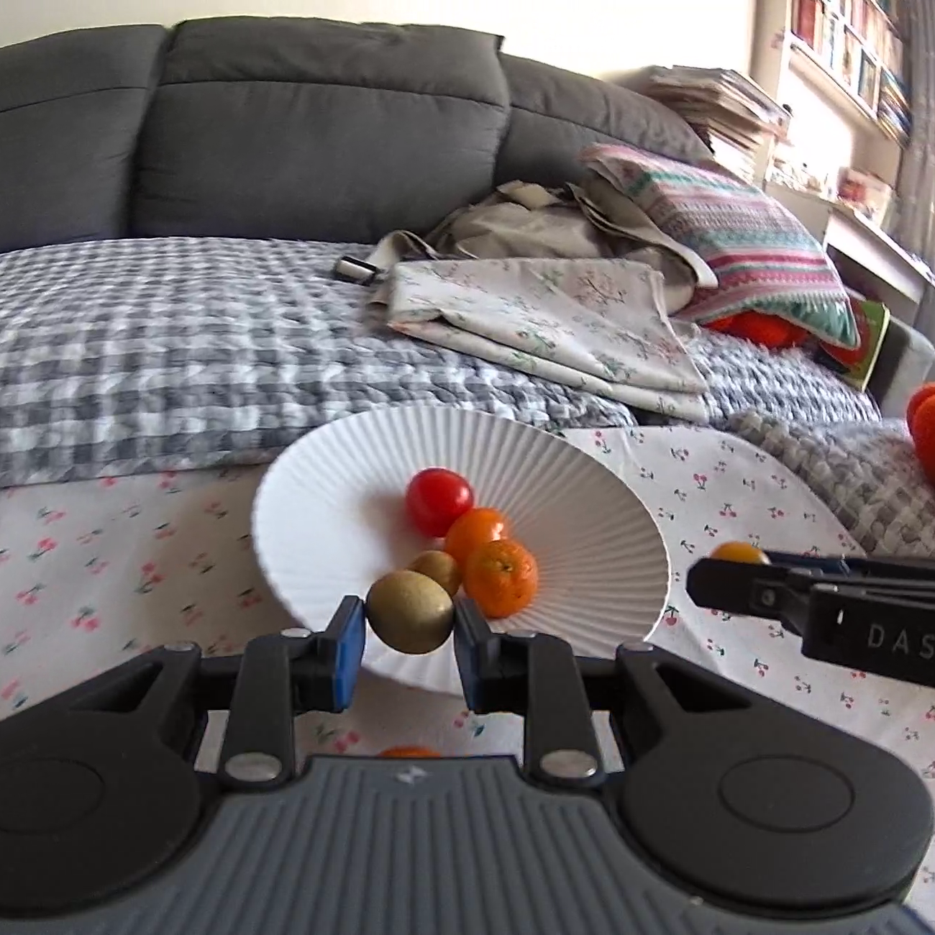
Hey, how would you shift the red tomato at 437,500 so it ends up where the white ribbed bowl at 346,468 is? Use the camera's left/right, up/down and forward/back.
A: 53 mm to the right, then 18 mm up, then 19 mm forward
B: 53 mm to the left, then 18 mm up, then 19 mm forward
B
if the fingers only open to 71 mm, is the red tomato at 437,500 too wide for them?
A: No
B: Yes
A
